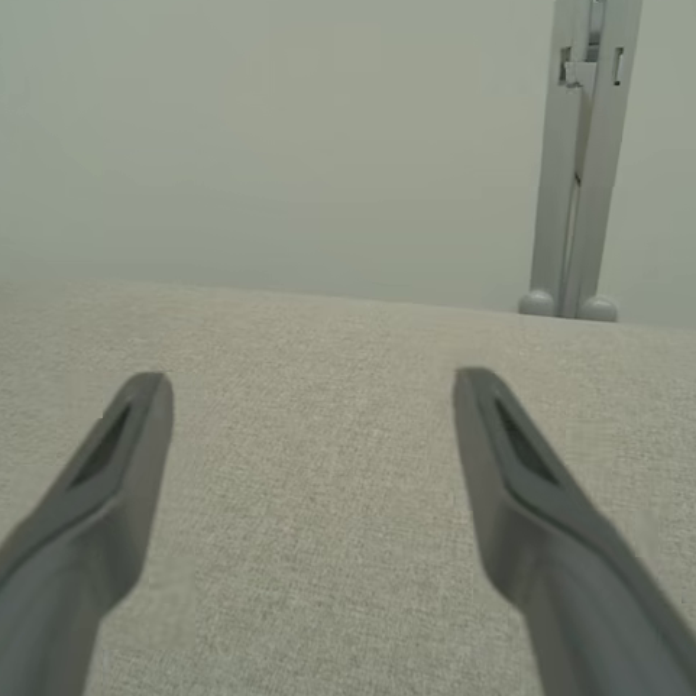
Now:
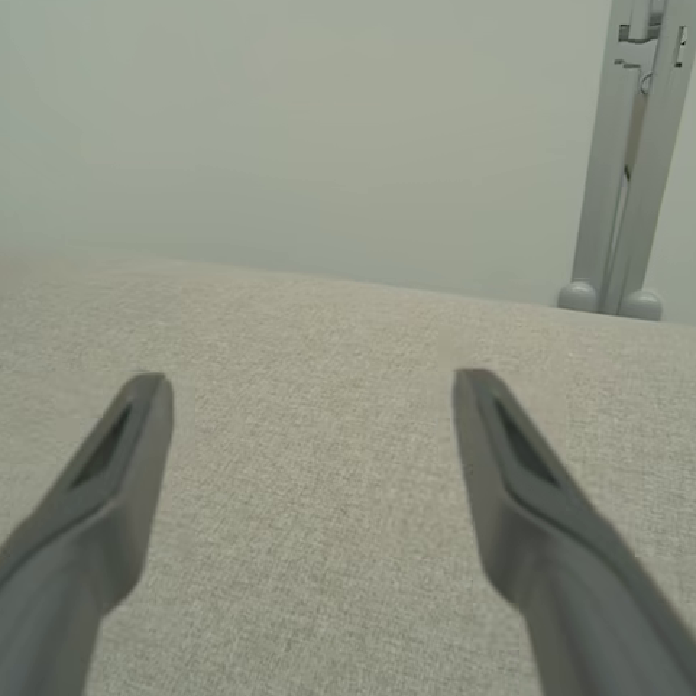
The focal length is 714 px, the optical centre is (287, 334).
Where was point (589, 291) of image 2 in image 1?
[548, 298]
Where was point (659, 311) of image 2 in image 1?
[614, 315]
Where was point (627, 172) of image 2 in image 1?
[575, 186]
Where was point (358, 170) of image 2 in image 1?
[323, 191]
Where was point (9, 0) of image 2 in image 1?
out of view
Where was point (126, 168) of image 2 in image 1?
[99, 197]
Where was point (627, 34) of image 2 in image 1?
[568, 55]
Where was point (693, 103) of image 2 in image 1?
[632, 119]
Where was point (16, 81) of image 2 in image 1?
out of view
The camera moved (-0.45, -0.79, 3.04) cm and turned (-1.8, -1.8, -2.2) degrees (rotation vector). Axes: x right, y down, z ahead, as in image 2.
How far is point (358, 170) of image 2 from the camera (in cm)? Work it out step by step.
Same point in image 1: (323, 191)
Lens distortion: small
Without the rotation = (323, 191) rotated by (1.8, 1.8, 2.2) degrees = (352, 169)
Disparity in x = 352 - 358 = -6 px, too small to triangulate
Depth ~ 83.3 cm
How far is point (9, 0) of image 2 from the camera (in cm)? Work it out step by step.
Same point in image 1: out of view, so can't triangulate
Depth ~ 91.2 cm
